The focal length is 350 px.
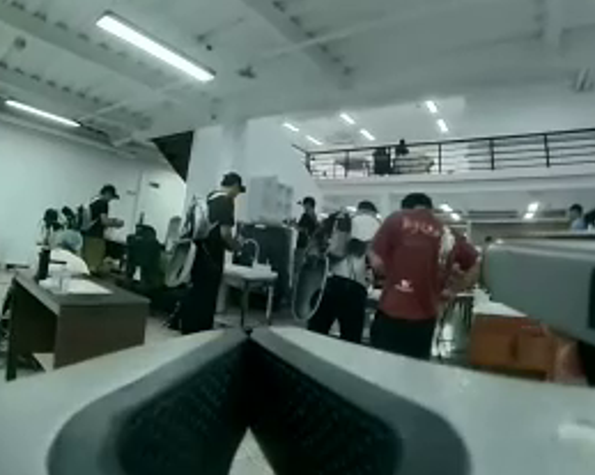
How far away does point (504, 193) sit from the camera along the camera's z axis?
4280mm

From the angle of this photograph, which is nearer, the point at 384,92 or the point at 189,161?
the point at 384,92

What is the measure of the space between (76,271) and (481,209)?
14.970 ft

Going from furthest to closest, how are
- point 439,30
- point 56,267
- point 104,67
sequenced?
1. point 104,67
2. point 439,30
3. point 56,267

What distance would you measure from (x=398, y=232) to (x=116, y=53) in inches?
137.12

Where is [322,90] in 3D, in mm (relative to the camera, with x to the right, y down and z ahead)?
(326, -1659, 3713)

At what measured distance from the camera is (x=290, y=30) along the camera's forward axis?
2.57 metres

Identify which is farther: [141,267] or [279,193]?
[279,193]

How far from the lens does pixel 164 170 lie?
525.7 cm

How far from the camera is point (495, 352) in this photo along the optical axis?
2.37 m

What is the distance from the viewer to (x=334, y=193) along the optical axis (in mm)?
4821

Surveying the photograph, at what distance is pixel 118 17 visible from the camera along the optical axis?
205.0 centimetres

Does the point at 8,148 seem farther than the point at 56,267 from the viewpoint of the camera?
Yes

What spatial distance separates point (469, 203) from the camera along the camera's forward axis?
444.8 cm

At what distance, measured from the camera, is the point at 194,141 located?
4810 mm

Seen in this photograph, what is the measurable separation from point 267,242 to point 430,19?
300.4cm

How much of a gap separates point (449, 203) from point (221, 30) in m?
3.56

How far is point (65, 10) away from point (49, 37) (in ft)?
1.40

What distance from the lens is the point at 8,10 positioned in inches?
82.12

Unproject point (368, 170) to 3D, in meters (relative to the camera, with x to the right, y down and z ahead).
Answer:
(0.988, -0.888, 4.689)

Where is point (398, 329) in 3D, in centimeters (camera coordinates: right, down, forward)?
(56.1, 51.7, 196.4)

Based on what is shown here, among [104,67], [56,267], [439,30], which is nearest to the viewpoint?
[56,267]

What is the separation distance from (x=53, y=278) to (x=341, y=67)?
3.23 meters
